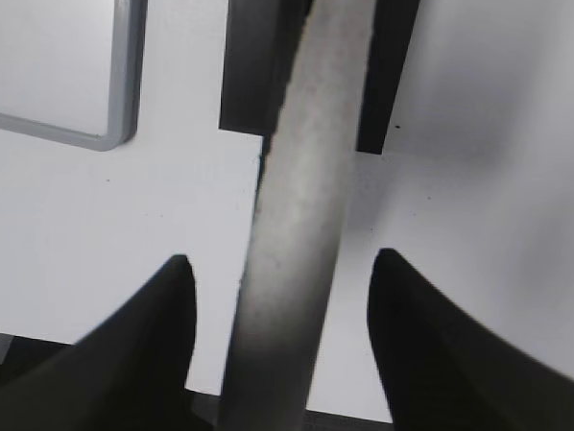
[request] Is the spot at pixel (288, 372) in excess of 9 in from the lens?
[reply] no
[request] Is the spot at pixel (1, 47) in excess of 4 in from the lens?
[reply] yes
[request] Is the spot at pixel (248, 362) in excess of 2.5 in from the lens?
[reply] yes
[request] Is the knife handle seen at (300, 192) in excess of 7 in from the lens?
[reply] no
